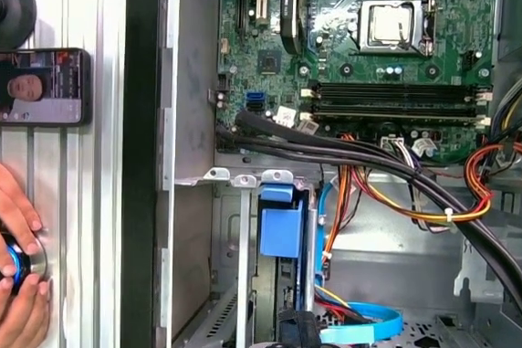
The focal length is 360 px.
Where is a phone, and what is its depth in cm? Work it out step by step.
Pixel: (36, 87)
Opposite edges: (36, 49), (36, 125)
Span in the image = 125 - 49 = 76 px
Actual span ~ 7.8 cm
Depth = focal length * actual span / span in the image = 360 * 7.8 / 76 = 36.9 cm
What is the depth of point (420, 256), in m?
0.342
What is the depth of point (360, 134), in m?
0.315
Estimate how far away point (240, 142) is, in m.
0.287
